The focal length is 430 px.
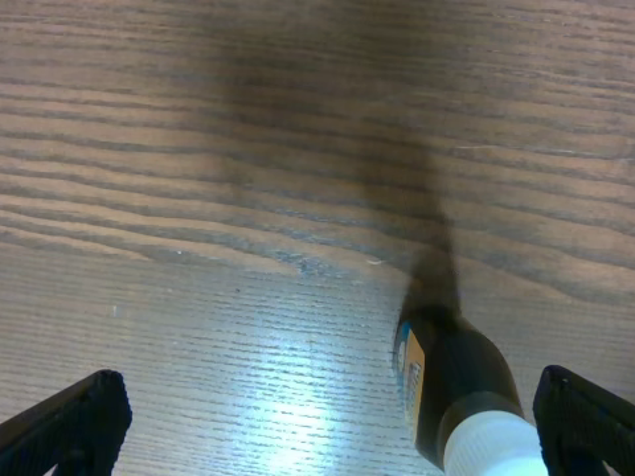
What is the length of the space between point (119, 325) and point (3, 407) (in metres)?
0.078

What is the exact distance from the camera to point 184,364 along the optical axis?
0.719 ft

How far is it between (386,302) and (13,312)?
0.191 metres

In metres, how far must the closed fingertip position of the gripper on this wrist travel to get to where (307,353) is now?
0.124

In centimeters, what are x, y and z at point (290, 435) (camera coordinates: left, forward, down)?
(1.4, 22.0, 10.2)

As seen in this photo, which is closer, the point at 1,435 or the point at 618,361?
the point at 1,435

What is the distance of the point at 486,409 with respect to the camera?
11.9 cm

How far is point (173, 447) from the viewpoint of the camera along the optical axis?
22.3 centimetres

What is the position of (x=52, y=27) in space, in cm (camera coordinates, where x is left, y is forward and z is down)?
(13.0, 21.0, -10.4)

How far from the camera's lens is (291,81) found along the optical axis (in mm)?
208

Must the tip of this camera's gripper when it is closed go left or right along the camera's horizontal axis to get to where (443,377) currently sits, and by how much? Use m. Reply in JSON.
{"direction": "right", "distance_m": 0.041}

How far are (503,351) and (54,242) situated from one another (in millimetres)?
233

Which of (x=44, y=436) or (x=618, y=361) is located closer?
(x=44, y=436)

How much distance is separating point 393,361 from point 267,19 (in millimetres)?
179

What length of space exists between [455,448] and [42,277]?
0.209 m

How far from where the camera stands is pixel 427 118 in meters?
0.207

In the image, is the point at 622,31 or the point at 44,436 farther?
the point at 622,31

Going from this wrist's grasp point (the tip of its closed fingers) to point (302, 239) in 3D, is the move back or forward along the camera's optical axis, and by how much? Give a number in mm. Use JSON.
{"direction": "forward", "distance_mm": 118}

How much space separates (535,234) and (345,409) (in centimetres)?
12.9

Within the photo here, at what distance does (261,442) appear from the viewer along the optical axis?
22.1 cm

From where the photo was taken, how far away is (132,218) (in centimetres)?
21.5

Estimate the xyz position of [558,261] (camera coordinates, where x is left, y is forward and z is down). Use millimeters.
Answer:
(-119, 210, 11)

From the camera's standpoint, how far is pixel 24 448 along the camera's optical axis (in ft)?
0.212

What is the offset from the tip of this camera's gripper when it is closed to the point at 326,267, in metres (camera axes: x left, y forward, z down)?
(-0.004, 0.119, -0.019)

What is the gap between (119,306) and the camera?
0.218 metres
